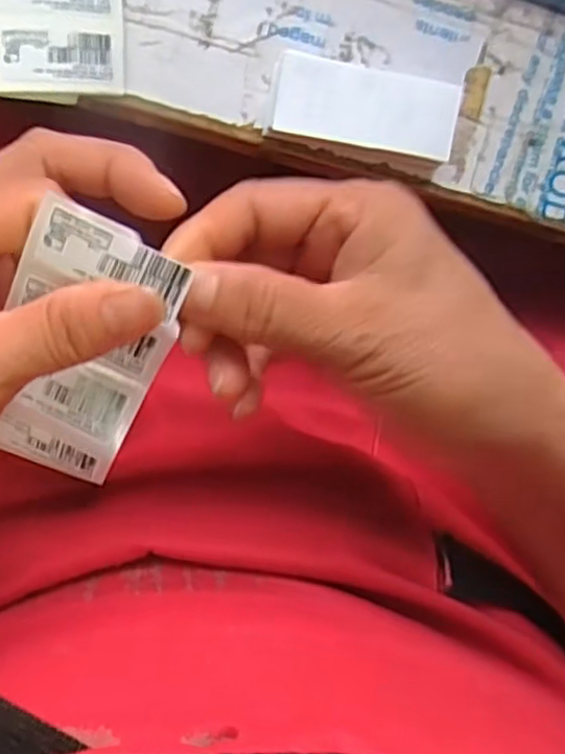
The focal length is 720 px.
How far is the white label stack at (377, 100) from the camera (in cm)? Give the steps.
Endpoints: (272, 90), (455, 126)
True size ≈ 7.8 cm
Apparent size = √((455 - 272)² + (126 - 90)²) = 187 px
Distance from the camera = focal length × true size / apparent size = 720 × 7.8 / 187 = 30.0 cm
